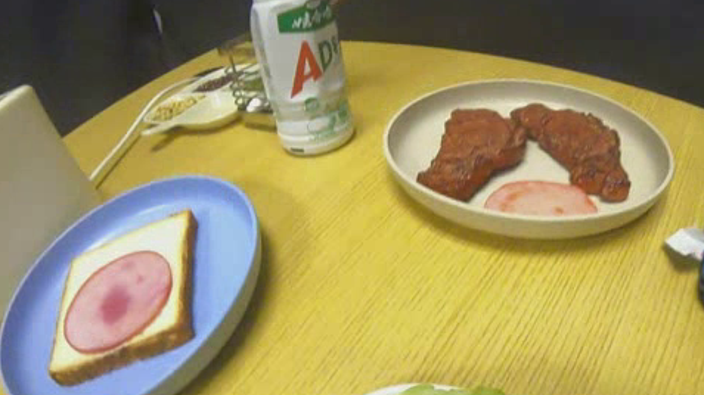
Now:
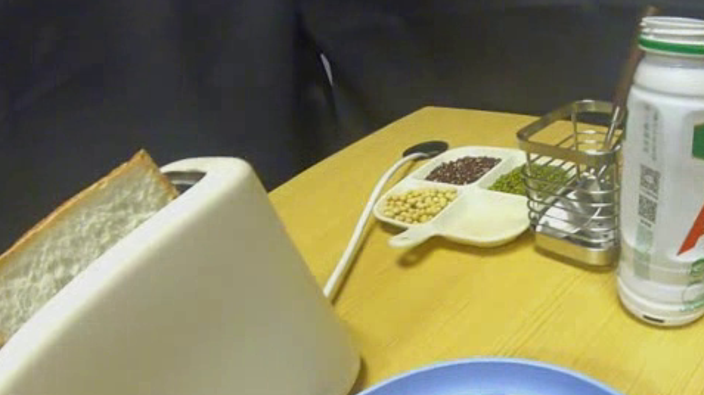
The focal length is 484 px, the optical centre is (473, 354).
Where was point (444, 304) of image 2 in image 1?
[168, 169]
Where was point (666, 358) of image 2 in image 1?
[301, 174]
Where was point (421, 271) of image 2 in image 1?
[163, 151]
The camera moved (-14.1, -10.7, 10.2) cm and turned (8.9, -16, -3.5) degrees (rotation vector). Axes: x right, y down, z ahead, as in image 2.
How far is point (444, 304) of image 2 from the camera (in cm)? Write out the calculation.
In image 1: (168, 169)
Lens distortion: too large to triangulate
Depth by eye ≈ 34.1 cm
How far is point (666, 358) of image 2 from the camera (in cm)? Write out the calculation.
In image 1: (301, 174)
Lens distortion: too large to triangulate
Depth by eye ≈ 27.2 cm
